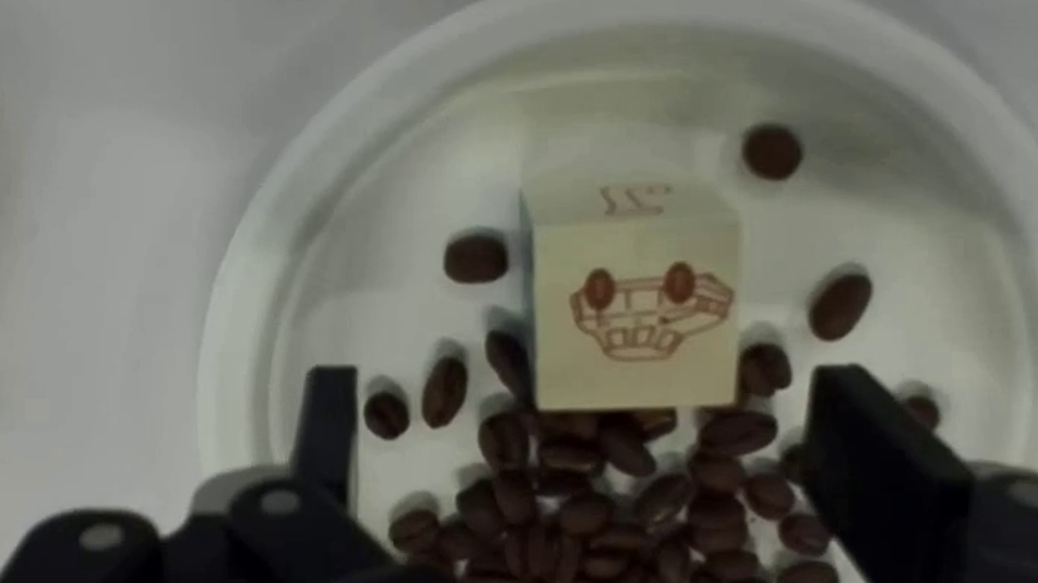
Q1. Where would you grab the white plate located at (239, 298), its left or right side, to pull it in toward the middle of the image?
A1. Right

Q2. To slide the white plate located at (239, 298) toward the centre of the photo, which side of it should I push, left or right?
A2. Left

